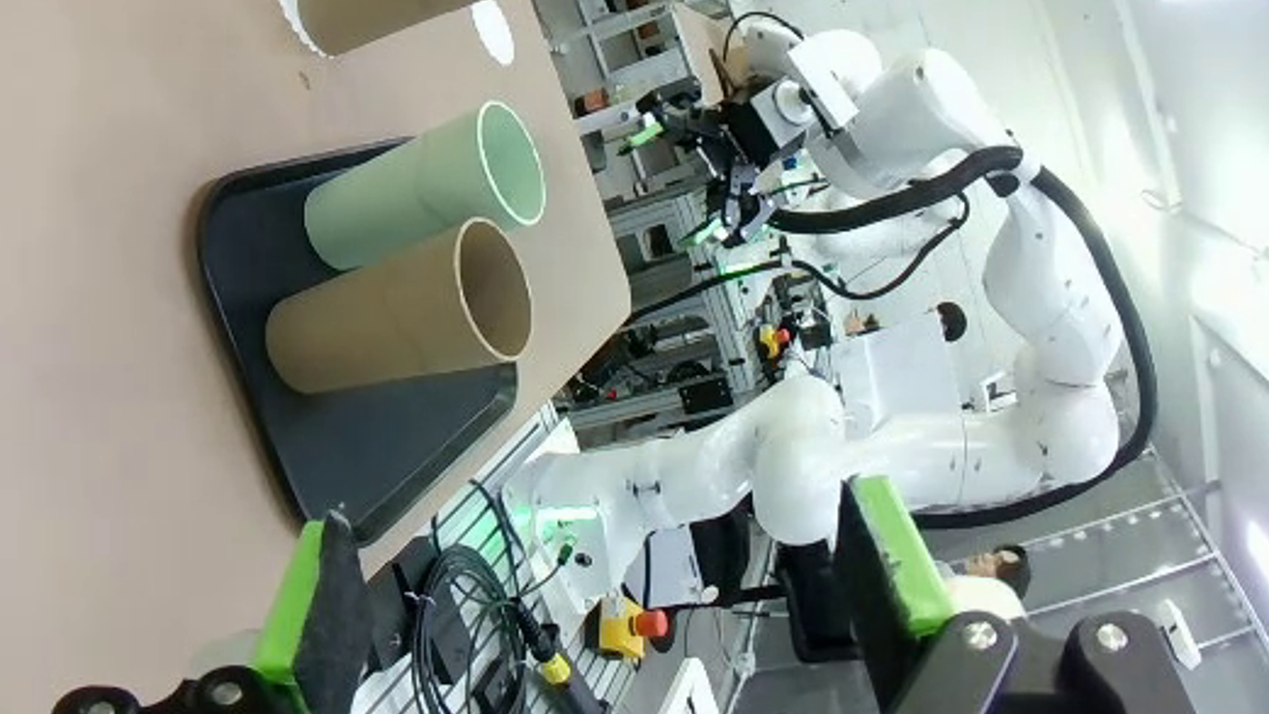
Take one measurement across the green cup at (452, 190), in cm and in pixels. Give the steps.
True size ≈ 17.3 cm
Edge pixels: (320, 254), (535, 151)
Size in the image = sqrt((535 - 320)^2 + (254 - 151)^2) = 238 px
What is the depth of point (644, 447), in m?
1.09
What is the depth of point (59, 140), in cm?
44.4
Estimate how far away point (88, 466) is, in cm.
41.1
